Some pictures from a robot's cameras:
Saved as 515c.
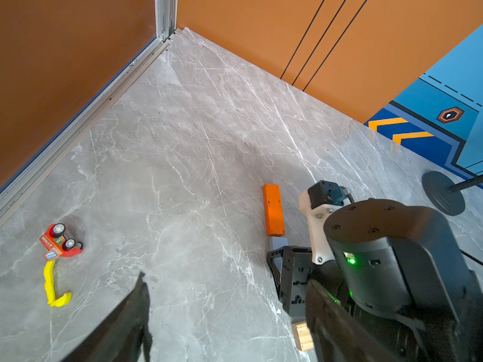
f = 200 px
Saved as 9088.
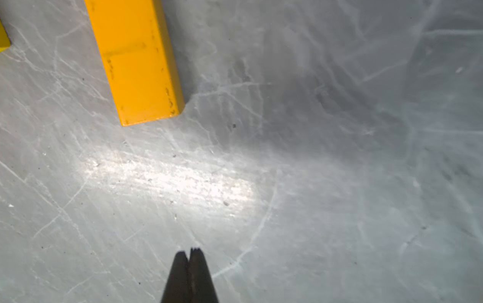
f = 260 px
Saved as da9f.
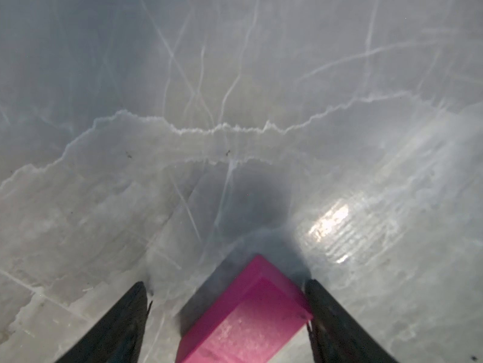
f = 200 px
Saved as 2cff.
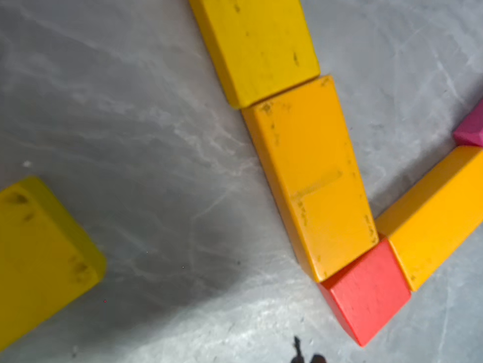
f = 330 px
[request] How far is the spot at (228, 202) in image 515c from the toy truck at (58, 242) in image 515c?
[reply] 0.24 metres
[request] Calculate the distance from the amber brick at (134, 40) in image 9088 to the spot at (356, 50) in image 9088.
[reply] 0.09 metres
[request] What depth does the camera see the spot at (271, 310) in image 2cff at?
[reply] 0.13 metres
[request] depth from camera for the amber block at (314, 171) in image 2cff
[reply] 0.11 metres
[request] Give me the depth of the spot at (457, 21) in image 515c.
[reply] 0.40 metres
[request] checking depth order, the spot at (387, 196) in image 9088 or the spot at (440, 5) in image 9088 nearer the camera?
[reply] The spot at (440, 5) in image 9088
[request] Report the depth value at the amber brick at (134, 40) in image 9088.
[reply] 0.10 metres
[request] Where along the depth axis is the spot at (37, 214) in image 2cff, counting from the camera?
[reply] 0.09 metres
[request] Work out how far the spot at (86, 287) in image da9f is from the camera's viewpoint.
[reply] 0.10 metres
